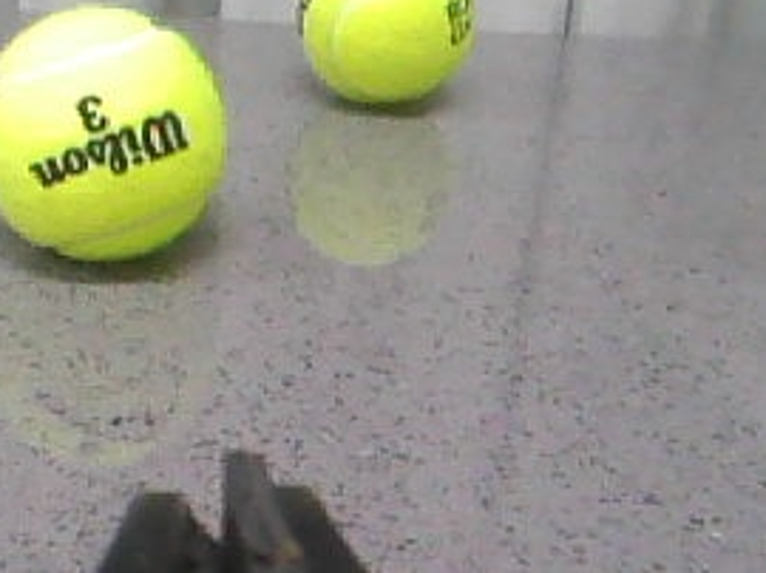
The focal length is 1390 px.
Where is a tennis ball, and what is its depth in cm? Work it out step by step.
Pixel: (103, 114)
Endpoints: (100, 7), (100, 259)
Size in pixels = 259 - 7 = 252 px
Real size ~ 6.8 cm
Distance from the camera = focal length * real size / size in pixels = 1390 * 6.8 / 252 = 37.5 cm
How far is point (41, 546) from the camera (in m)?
0.268
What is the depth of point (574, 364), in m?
0.343
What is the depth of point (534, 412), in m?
0.320
